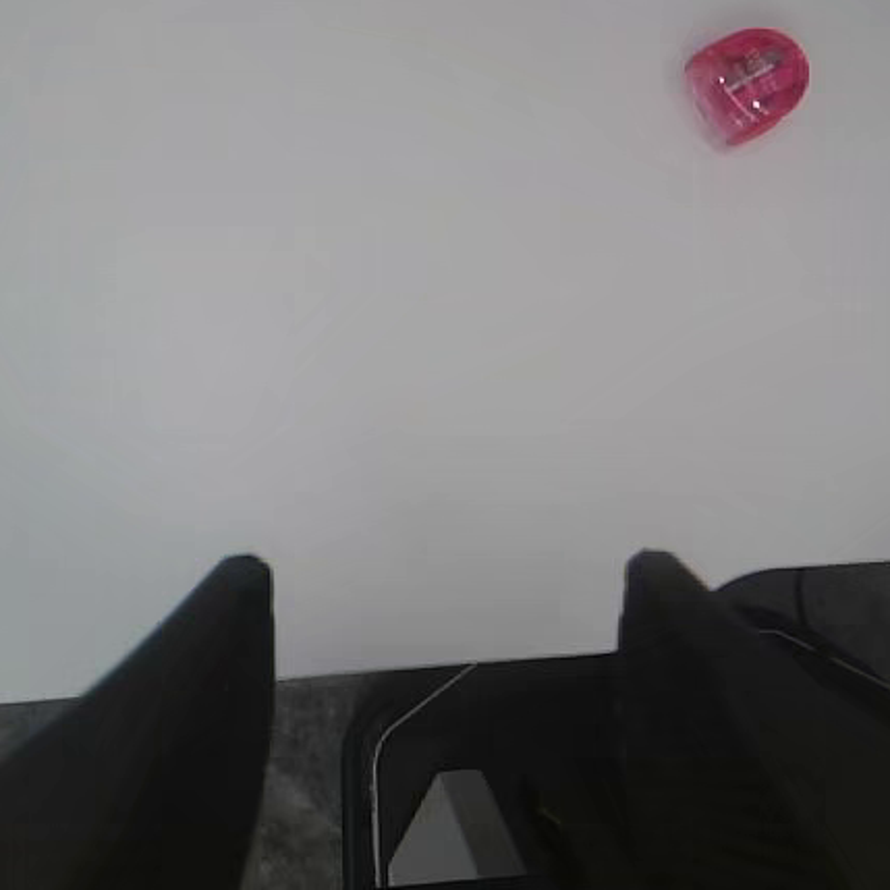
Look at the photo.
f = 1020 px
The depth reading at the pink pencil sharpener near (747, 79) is 370 mm.
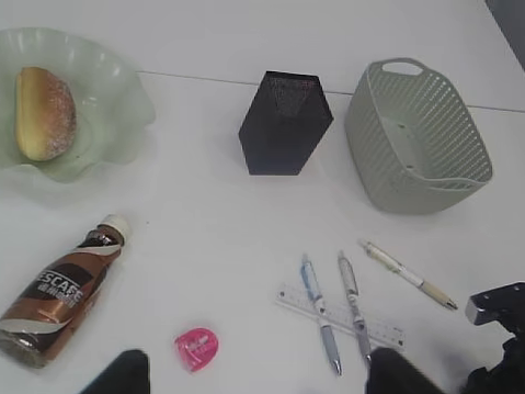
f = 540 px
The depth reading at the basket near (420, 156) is 816 mm.
